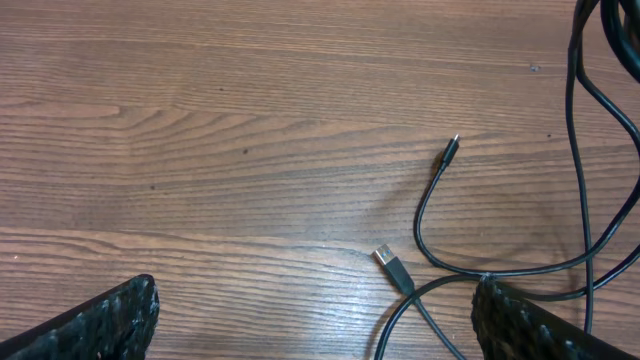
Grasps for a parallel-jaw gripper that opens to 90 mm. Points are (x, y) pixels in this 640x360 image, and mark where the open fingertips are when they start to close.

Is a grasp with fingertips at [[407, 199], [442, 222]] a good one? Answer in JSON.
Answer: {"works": false, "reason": "slips"}

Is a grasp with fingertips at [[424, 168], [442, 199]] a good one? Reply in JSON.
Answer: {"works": false, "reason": "slips"}

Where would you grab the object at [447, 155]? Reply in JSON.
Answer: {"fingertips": [[420, 173], [450, 188]]}

